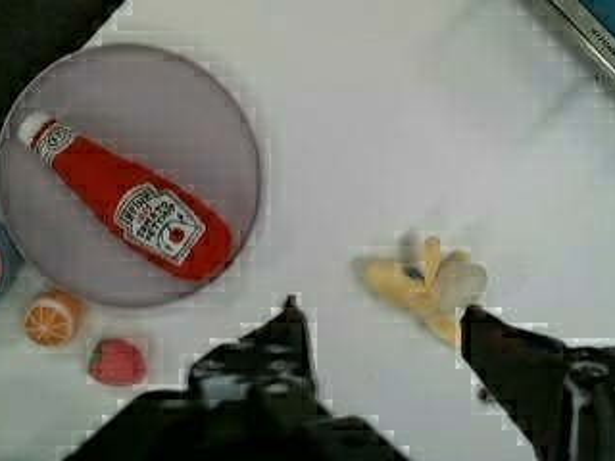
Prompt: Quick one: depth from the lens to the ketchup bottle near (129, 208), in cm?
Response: 52.8 cm.

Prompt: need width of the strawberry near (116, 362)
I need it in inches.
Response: 2.0 in.

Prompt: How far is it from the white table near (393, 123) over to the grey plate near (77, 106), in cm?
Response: 31.6 cm.

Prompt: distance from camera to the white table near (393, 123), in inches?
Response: 23.6 in.

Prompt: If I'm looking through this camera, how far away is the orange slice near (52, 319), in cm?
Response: 55.3 cm.

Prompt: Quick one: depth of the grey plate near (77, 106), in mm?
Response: 591 mm.

